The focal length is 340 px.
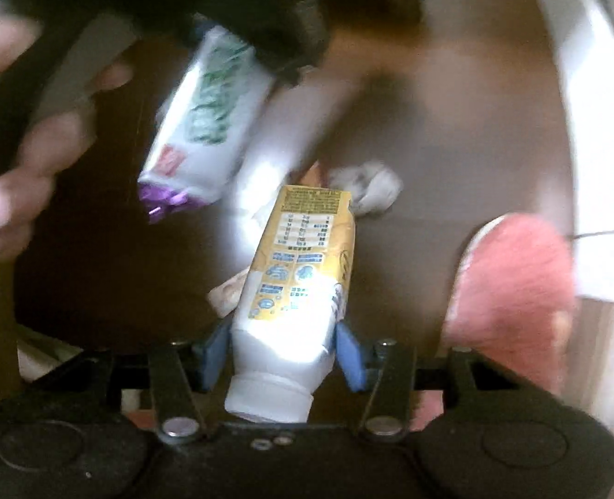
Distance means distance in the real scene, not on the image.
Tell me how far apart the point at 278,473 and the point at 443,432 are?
0.031 metres

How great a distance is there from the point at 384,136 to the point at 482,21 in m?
0.212

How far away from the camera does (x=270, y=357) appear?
0.389ft

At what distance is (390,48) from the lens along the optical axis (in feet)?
1.090

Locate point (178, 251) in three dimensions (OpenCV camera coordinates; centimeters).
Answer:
(-14.7, 0.2, 37.7)

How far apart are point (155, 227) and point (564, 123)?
0.504 meters

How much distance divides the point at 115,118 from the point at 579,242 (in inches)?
23.18

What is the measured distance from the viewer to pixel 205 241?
370 mm

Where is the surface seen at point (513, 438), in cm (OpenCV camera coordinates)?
(3.9, 3.5, 4.9)

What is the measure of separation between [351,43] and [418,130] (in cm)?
12.7

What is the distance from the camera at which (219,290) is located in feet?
1.207

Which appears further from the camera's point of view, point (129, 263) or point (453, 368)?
point (129, 263)

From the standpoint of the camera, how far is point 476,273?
0.999 ft

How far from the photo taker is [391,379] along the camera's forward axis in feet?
0.255

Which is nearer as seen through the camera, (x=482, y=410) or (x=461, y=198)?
(x=482, y=410)

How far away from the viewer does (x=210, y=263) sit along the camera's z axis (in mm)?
370

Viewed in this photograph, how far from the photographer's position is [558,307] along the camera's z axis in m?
0.279

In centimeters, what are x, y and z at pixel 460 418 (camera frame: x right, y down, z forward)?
(3.1, 3.3, 5.8)

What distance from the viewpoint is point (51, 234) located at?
0.402 meters

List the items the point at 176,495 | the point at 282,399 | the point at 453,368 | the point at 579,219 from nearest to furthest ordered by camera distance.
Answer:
the point at 176,495 < the point at 453,368 < the point at 282,399 < the point at 579,219

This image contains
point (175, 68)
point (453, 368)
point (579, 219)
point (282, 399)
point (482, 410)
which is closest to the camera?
point (482, 410)

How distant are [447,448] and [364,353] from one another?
50 millimetres

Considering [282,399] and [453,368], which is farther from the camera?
[282,399]
